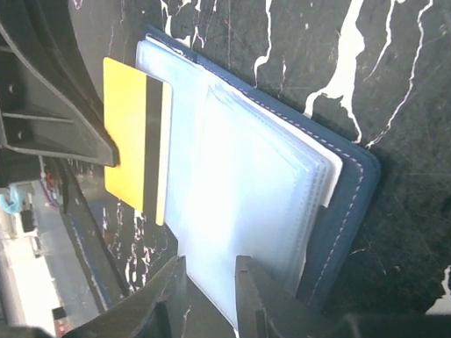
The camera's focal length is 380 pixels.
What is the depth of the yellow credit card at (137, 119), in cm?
21.7
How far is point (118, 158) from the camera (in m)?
0.229
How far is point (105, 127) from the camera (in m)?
0.227
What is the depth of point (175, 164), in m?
0.190
